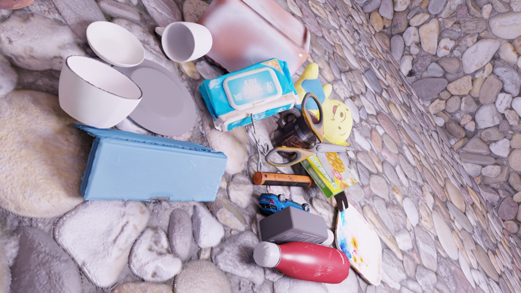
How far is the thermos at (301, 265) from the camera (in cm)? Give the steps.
Opposite edges: (253, 252), (349, 267)
True size across the line of sight ≈ 19.2 cm
Size in pixels = √((349 - 253)² + (267 - 252)²) = 97 px
Focal length ≈ 370 px
Depth = focal length × true size / size in pixels = 370 × 19.2 / 97 = 73.2 cm
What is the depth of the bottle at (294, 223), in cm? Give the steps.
Opposite edges: (259, 225), (327, 226)
True size across the line of sight ≈ 14.0 cm
Size in pixels = √((327 - 259)² + (226 - 225)²) = 68 px
Depth = focal length × true size / size in pixels = 370 × 14.0 / 68 = 76.2 cm
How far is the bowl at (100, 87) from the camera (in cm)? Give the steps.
Opposite edges: (61, 68), (137, 106)
True size across the line of sight ≈ 12.5 cm
Size in pixels = √((137 - 61)² + (106 - 68)²) = 85 px
Depth = focal length × true size / size in pixels = 370 × 12.5 / 85 = 54.4 cm
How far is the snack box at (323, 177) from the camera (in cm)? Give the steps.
Opposite edges: (314, 154), (341, 191)
True size across the line of sight ≈ 12.0 cm
Size in pixels = √((341 - 314)² + (191 - 154)²) = 46 px
Depth = focal length × true size / size in pixels = 370 × 12.0 / 46 = 96.5 cm
